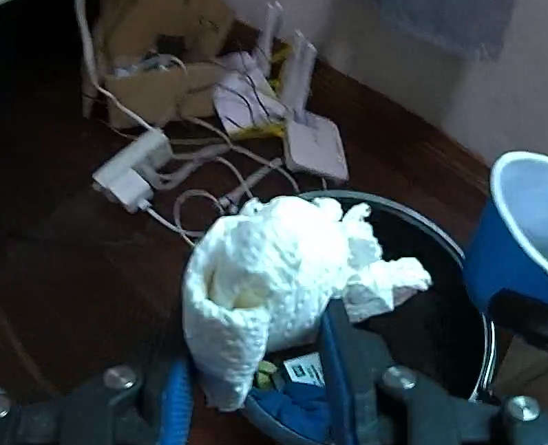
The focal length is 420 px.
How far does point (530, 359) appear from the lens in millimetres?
457

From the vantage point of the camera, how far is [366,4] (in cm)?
69.1

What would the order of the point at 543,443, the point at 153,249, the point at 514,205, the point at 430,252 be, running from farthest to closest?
the point at 153,249
the point at 430,252
the point at 514,205
the point at 543,443

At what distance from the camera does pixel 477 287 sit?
176mm

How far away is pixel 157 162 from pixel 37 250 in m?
0.237

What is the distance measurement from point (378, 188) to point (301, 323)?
0.656 meters

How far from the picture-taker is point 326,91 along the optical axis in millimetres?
849

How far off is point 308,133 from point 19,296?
0.541 metres

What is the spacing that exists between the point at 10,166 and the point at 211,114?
0.389 m

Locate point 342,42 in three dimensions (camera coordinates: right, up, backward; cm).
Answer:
(14.0, 35.8, -77.8)

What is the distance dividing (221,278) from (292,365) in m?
0.372

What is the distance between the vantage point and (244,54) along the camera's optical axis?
902mm

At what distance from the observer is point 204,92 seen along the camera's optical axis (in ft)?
2.419

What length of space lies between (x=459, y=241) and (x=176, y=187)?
0.490 m

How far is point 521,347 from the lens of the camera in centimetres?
51.3

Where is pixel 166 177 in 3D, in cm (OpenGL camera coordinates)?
(-17.3, 7.1, -66.4)

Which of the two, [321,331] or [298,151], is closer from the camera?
[321,331]

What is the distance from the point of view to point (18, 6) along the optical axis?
3.139ft

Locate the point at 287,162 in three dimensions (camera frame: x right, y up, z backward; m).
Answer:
(0.022, 0.099, -0.693)

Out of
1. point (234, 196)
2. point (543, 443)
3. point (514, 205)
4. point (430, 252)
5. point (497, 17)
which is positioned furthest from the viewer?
point (234, 196)

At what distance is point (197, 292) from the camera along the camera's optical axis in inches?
3.91
